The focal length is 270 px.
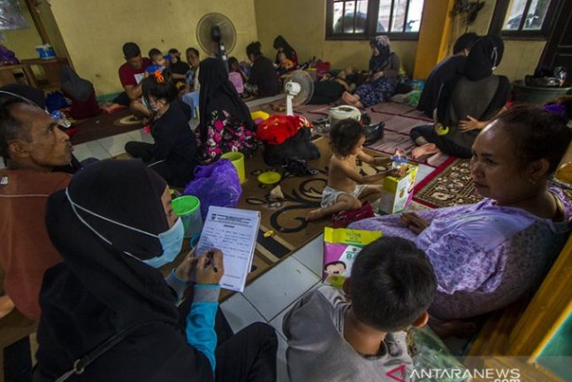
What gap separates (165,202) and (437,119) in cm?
281

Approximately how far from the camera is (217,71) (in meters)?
2.58

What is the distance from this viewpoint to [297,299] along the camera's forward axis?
58.0 inches

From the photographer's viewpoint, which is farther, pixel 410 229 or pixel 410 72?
pixel 410 72

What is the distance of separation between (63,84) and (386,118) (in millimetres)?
4925

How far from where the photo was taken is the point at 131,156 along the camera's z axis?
119 inches

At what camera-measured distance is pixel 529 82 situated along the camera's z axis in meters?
3.32

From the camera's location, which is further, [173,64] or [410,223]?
[173,64]

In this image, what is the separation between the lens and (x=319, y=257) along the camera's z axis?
1717mm

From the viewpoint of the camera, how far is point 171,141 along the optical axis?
2.32 m

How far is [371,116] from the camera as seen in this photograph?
4.06m

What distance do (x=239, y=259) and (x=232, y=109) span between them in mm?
1845

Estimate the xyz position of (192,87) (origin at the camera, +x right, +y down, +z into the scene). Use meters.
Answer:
(-1.55, -1.70, 4.49)

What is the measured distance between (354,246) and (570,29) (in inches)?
173

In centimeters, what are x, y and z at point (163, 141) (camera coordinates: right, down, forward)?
(-104, -42, 231)

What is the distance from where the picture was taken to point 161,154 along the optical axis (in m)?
2.41

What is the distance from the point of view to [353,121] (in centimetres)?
188

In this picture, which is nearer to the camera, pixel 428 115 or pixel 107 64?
pixel 428 115

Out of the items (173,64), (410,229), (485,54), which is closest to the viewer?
(410,229)

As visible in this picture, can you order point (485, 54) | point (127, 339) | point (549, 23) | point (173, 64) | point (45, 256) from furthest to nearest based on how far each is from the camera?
1. point (173, 64)
2. point (549, 23)
3. point (485, 54)
4. point (45, 256)
5. point (127, 339)

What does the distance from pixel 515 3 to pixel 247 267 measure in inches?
195

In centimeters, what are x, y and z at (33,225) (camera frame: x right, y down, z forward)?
(-97, 13, 105)

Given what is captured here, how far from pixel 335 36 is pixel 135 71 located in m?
3.85
